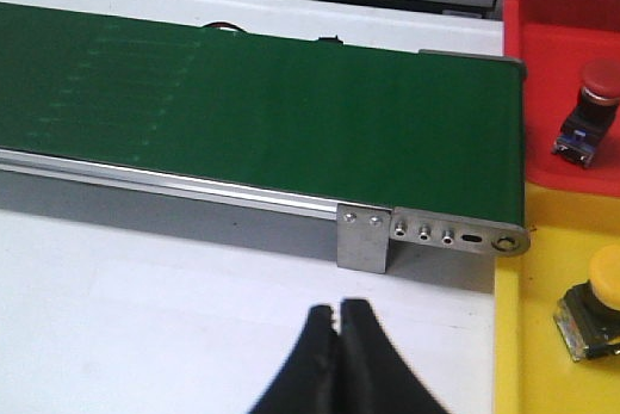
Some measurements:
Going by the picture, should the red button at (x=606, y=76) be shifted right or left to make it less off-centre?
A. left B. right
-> A.
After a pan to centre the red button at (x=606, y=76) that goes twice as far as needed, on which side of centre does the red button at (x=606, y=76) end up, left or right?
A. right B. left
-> B.
